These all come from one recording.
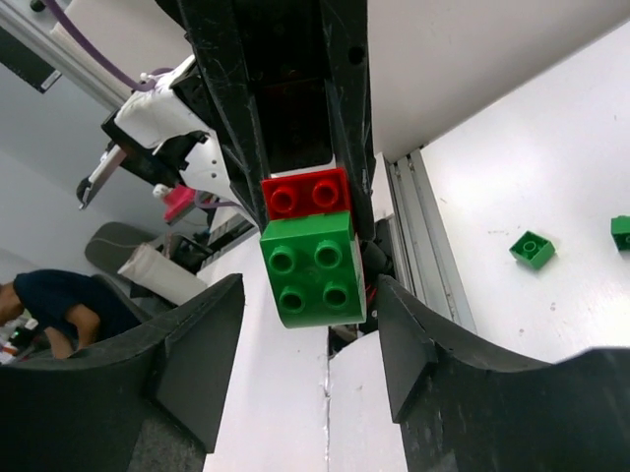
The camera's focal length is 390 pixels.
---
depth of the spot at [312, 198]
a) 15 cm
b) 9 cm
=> a) 15 cm
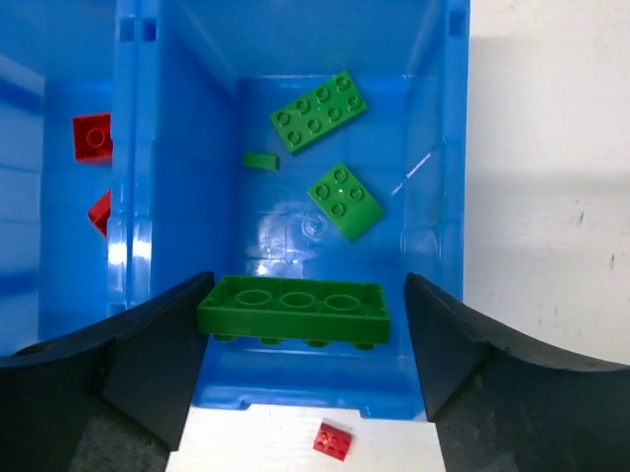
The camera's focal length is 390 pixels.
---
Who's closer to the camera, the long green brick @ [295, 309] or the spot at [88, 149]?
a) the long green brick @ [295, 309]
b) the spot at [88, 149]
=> a) the long green brick @ [295, 309]
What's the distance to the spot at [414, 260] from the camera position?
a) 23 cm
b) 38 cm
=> a) 23 cm
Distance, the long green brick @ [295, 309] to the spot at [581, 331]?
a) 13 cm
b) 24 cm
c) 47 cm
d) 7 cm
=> b) 24 cm
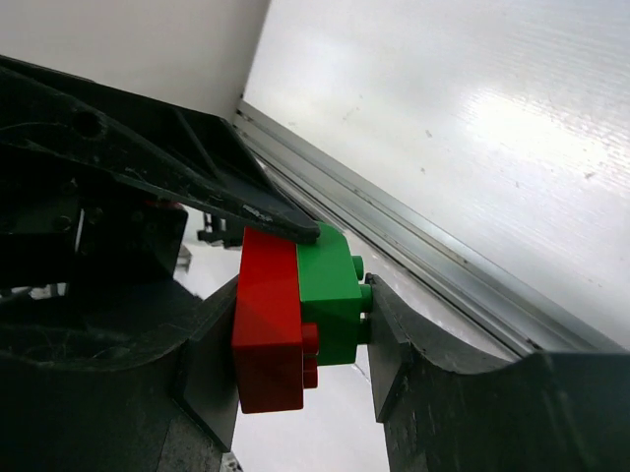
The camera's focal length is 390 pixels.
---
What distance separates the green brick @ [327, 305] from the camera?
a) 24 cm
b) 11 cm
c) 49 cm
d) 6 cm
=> b) 11 cm
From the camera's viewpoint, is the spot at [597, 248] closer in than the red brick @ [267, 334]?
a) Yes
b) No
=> b) No
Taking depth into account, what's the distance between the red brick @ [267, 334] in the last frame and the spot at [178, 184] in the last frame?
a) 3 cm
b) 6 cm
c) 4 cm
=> b) 6 cm
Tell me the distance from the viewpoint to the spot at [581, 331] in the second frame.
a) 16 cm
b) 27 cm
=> b) 27 cm
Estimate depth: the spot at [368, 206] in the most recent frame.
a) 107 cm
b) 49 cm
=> b) 49 cm
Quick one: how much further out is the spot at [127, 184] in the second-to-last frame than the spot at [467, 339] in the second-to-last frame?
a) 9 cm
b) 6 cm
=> a) 9 cm
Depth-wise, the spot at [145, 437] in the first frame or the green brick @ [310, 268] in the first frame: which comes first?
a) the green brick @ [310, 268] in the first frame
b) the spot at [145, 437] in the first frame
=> b) the spot at [145, 437] in the first frame
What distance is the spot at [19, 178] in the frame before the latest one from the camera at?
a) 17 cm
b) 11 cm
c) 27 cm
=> c) 27 cm
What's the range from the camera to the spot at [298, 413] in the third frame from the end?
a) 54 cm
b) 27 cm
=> a) 54 cm
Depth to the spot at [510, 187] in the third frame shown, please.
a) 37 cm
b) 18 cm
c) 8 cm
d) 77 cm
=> a) 37 cm
